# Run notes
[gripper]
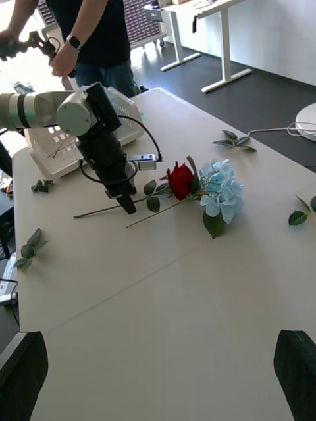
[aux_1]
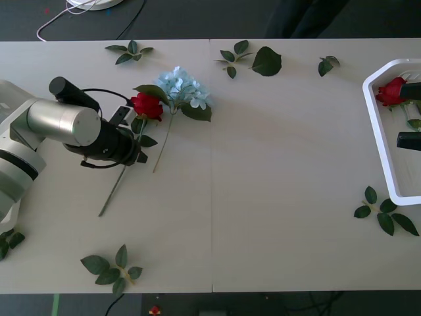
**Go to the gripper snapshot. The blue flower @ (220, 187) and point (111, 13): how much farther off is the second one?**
about 25.7 inches

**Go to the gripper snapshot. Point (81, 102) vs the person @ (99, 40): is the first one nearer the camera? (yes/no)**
yes

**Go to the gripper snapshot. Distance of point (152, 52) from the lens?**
about 161.6 inches

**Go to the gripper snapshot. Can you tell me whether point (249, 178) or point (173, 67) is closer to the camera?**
point (249, 178)

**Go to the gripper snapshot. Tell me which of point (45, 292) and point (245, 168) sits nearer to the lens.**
point (45, 292)

